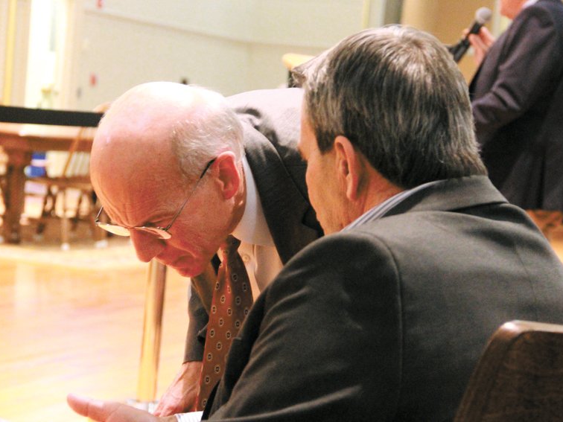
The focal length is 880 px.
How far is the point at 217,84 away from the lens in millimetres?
12657

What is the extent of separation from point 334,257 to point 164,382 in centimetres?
240

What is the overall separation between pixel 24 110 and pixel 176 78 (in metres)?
9.02

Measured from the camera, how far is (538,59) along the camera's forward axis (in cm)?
315

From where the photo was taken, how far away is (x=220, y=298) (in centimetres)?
159

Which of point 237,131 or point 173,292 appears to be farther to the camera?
point 173,292

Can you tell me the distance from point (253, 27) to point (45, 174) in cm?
728

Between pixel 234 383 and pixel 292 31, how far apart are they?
1255 centimetres

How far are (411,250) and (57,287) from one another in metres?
4.04

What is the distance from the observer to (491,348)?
73cm

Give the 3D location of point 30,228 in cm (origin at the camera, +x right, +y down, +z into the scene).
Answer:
(-198, 13, 695)

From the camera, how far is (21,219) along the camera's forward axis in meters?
6.91

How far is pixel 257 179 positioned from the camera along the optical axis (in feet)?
5.23

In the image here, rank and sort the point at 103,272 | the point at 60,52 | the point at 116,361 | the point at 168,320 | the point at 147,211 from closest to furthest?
the point at 147,211
the point at 116,361
the point at 168,320
the point at 103,272
the point at 60,52

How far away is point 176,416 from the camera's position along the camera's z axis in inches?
53.1

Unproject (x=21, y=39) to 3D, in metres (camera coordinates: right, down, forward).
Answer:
(-2.77, -1.83, 9.40)

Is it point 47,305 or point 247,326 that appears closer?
point 247,326

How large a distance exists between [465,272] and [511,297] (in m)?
0.07

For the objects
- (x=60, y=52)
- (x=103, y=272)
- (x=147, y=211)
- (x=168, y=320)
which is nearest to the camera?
(x=147, y=211)

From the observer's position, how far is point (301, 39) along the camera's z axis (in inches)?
518

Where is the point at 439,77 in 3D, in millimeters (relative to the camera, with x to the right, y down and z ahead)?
(182, -155, 1025)

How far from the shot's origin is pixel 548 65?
10.3 ft
